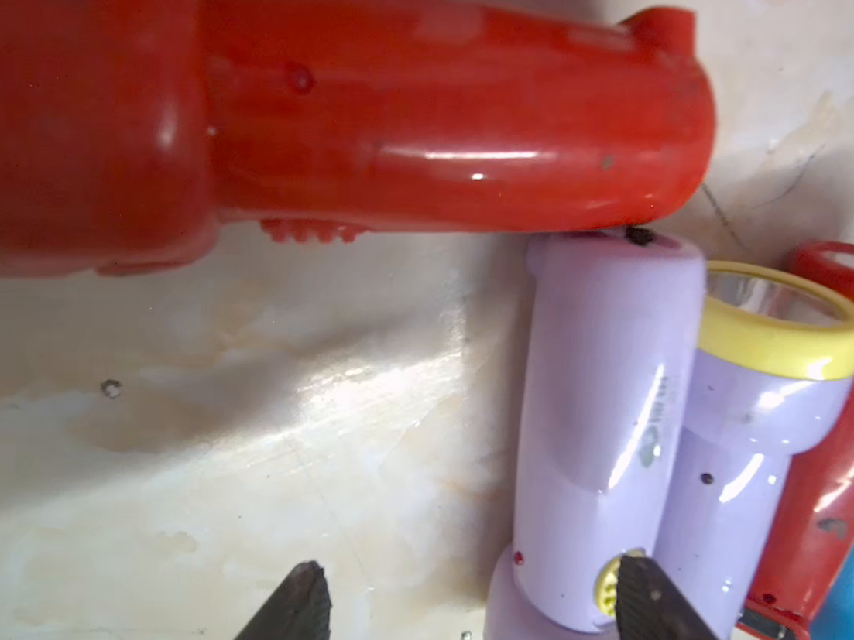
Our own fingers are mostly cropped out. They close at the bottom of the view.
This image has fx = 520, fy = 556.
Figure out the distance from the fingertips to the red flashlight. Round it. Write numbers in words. three inches
